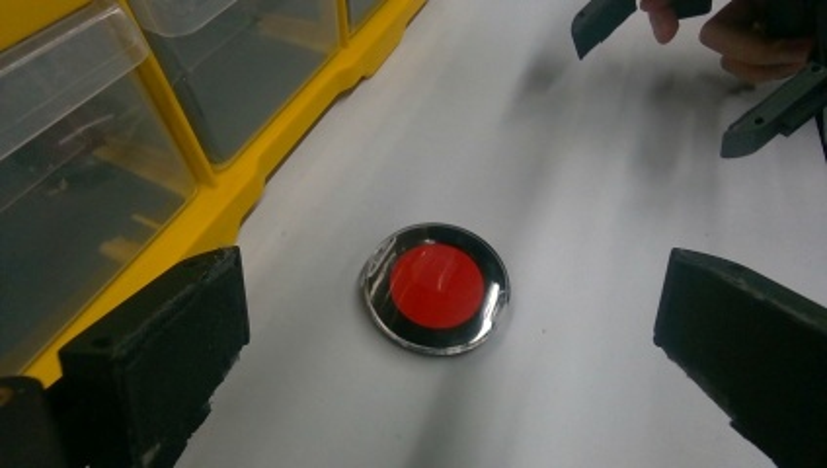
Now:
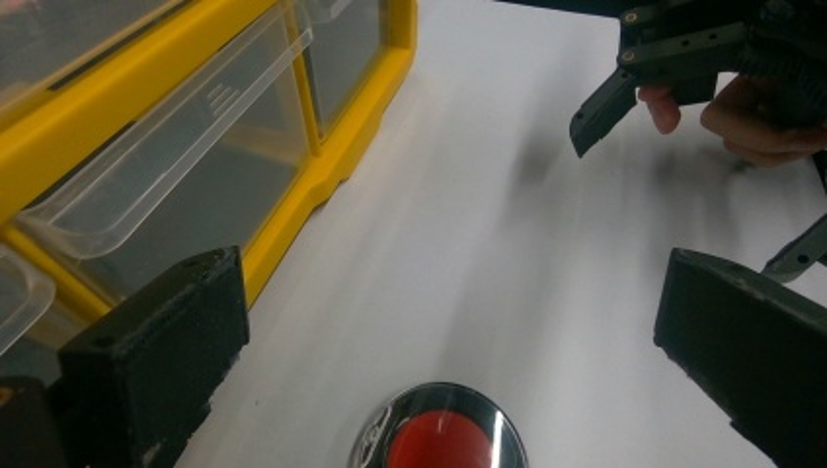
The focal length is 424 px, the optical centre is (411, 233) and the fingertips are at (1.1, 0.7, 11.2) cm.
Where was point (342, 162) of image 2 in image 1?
[367, 55]
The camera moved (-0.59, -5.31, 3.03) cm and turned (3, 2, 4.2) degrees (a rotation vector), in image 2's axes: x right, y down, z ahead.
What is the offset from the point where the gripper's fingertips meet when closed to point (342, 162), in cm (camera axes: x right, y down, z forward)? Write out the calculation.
Same point in image 1: (367, 55)
Lens distortion: small
Without the rotation = (367, 55) rotated by (-3, -2, -4.2) degrees = (341, 84)
Parallax in y = 84 - 162 = -78 px
Pixels from centre = 84 - 233 = -149 px
Depth = (focal length × move down - pixels from centre × move ahead) / parallax = (424 × (-5.31) - (-149) × 3.03) / (-78) = (-2251.44 - (-451.47)) / (-78) = -1799.97 / (-78) = 23.1 cm
Right of the camera = (x - centre x) × depth / focal length = (342 - 411) × 23.1 / 424 = -3.8 cm
Down from the camera = (y - centre y) × depth / focal length = (162 - 233) × 23.1 / 424 = -3.9 cm
Offset = (right, down, depth) - fingertips = (-3.8, -3.9, 23.1) - (1.1, 0.7, 11.2) = (-4.9, -4.6, 11.9) cm
Between the fingers? no
